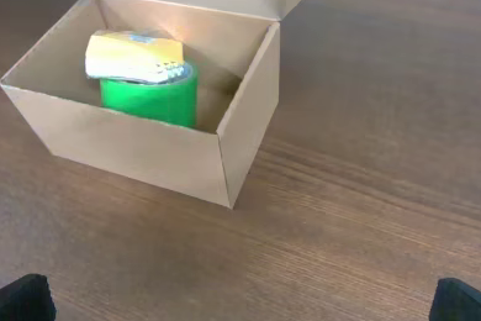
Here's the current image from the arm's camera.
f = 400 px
Q1. Estimate how much forward motion is left before the fingertips draw level with the green tape. I need it in inches. Round it.
A1. 10

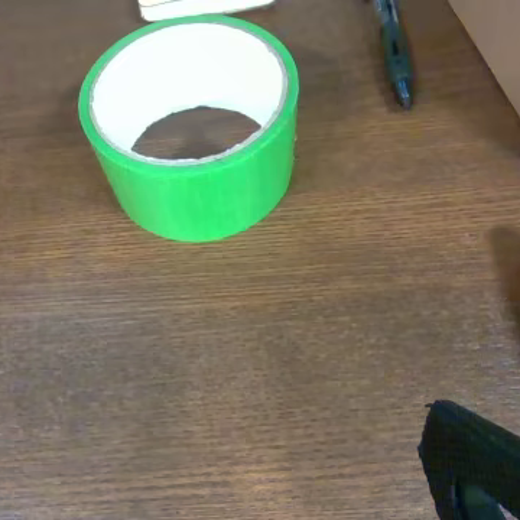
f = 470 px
Q2. Estimate how much forward motion is left before the fingertips draw level with the green tape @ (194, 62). I need it in inches. Round it.
A2. 7

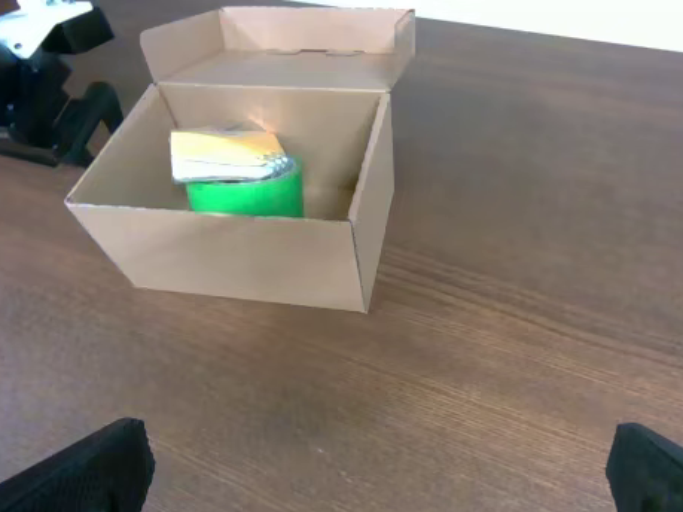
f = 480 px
Q3. Estimate how much forward motion is left before the fingertips draw level with the green tape. I need it in inches. Round it.
A3. 10

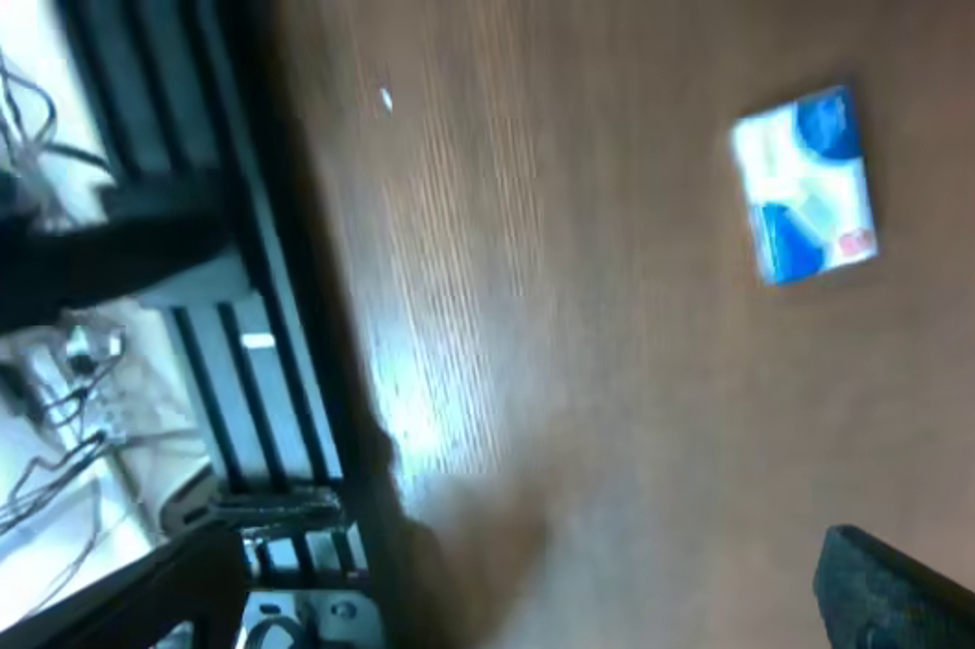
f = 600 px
Q4. Estimate how much forward motion is left before the fingertips draw level with the small blue-and-white box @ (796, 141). I need it in inches. Round it.
A4. 4

